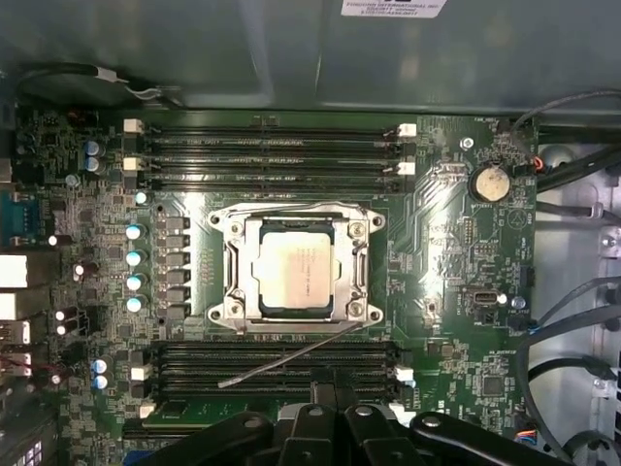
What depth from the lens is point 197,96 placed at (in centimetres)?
21.4

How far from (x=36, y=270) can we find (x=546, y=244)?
1.003 feet

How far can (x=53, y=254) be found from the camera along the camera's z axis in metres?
0.219

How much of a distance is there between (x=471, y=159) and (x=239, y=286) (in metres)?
0.158

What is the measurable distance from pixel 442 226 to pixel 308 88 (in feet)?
0.370

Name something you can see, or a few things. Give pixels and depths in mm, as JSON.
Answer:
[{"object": "socket", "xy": [296, 265], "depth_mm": 221}]

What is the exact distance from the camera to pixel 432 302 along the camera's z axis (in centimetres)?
23.4

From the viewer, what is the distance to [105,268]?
22.6 centimetres

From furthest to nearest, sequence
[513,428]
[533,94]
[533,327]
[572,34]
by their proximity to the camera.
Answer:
[513,428], [533,327], [533,94], [572,34]

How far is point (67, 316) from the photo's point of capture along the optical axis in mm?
218

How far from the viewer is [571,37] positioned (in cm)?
13.4

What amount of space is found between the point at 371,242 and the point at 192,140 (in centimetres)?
12.1

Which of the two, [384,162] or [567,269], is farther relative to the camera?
[567,269]

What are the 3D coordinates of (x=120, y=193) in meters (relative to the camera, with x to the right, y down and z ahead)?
(-0.111, -0.026, 0.224)

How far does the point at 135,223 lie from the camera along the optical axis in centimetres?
22.5

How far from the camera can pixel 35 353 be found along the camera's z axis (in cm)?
21.6

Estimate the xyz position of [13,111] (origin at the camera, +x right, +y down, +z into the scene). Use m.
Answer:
(-0.145, -0.062, 0.185)
